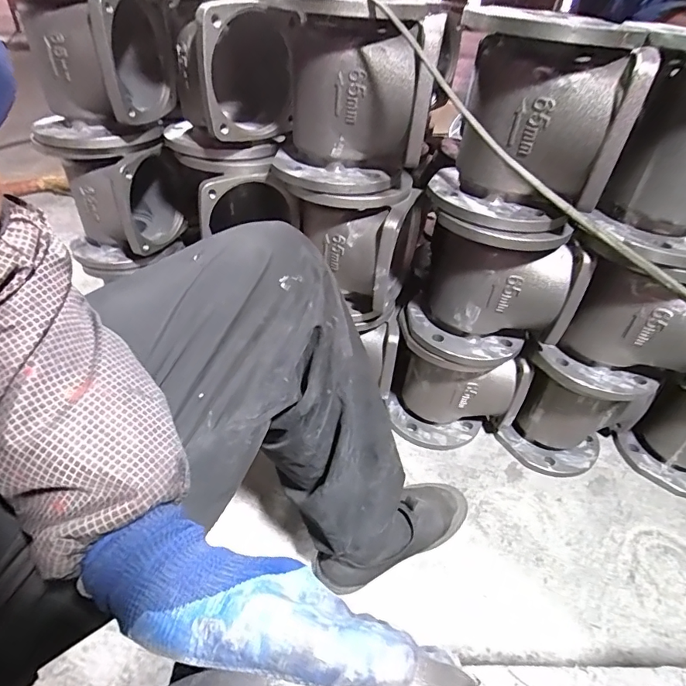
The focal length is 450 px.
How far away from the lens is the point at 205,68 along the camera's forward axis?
545 millimetres

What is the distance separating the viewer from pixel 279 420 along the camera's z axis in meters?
0.383

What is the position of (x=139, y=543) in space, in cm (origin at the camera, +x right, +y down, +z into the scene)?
(-9.9, 9.8, 22.2)

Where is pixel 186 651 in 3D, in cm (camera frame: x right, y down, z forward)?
(-6.8, 13.3, 19.6)

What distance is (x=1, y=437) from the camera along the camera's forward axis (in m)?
0.222

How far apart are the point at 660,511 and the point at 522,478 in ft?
0.672

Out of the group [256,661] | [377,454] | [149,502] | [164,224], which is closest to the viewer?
[256,661]

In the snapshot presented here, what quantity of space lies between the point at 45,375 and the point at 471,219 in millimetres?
449

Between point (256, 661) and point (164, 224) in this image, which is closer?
point (256, 661)

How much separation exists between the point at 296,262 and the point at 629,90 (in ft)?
1.122

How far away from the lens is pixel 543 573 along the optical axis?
61.5 centimetres

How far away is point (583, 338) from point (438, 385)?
0.217 m

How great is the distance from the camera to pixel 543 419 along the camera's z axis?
0.733 meters

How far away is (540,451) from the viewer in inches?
29.71

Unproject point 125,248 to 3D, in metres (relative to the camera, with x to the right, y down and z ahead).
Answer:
(-0.367, -0.158, 0.764)

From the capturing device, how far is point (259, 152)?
650mm

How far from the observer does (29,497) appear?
241mm

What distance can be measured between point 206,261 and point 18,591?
0.784ft

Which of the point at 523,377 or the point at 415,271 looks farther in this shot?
the point at 415,271

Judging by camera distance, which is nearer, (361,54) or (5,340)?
(5,340)

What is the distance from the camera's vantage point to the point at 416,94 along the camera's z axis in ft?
1.607

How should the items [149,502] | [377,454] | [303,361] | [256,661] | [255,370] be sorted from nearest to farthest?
[256,661] → [149,502] → [255,370] → [303,361] → [377,454]

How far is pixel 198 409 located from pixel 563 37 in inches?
16.94
